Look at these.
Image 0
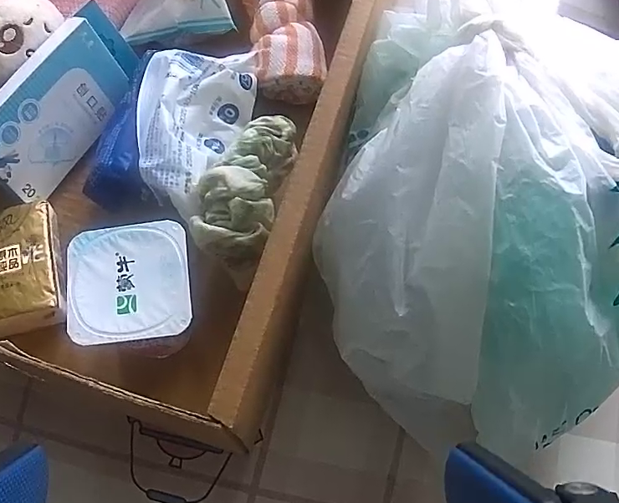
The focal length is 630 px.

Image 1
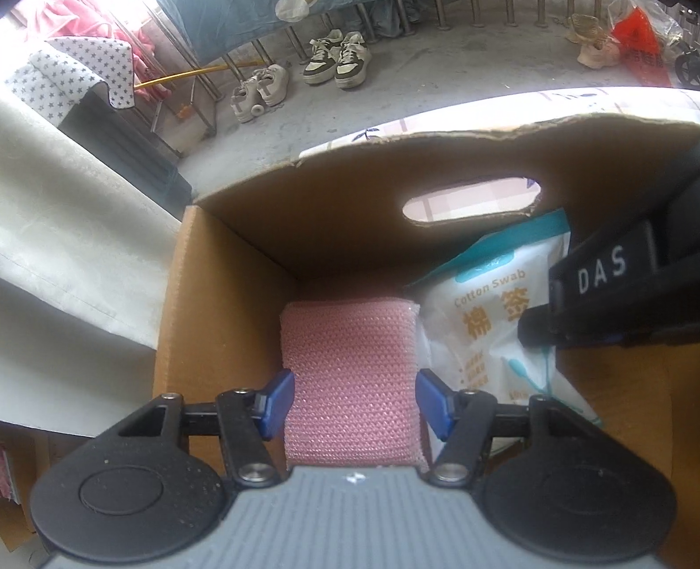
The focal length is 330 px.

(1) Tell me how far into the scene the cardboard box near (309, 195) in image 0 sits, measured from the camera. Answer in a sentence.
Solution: The cardboard box near (309, 195) in image 0 is at a depth of 27.1 cm.
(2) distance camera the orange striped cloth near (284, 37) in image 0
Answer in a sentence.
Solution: Along the camera's viewing axis, the orange striped cloth near (284, 37) in image 0 is 39.6 cm out.
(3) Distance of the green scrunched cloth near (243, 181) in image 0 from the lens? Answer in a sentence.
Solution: The green scrunched cloth near (243, 181) in image 0 is at a depth of 32.2 cm.
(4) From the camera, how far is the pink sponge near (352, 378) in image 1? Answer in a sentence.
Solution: From where the picture was taken, the pink sponge near (352, 378) in image 1 is about 19.1 cm away.
